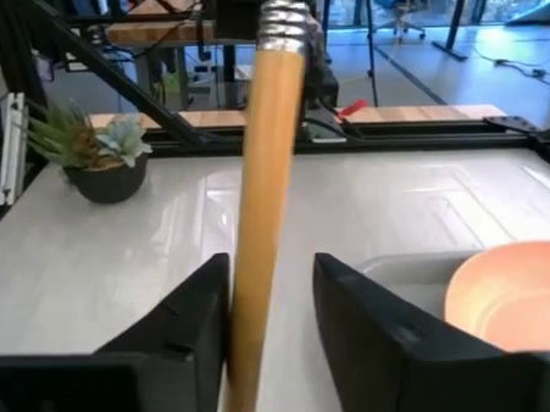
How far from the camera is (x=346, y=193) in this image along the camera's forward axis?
508 mm

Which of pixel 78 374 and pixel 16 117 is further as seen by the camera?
pixel 16 117

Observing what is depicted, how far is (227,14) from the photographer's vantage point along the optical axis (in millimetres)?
245

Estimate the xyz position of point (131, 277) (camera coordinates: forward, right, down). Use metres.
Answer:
(0.375, -0.140, 0.069)

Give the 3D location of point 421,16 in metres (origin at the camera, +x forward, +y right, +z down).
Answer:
(4.488, 1.609, -2.095)

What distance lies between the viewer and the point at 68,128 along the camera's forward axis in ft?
1.40

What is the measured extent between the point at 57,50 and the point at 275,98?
1.953 feet

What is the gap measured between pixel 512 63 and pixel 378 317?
4.65m

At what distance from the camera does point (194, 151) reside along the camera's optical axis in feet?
1.93

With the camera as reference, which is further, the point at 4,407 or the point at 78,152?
the point at 78,152

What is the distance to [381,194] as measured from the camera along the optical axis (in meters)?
0.51

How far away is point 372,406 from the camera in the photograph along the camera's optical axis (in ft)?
0.23

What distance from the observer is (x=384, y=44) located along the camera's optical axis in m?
4.55

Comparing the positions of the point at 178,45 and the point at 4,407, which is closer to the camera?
the point at 4,407

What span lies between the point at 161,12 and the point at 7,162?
1.48m

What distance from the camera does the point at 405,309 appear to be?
0.07m

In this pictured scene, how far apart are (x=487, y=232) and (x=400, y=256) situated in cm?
13.2

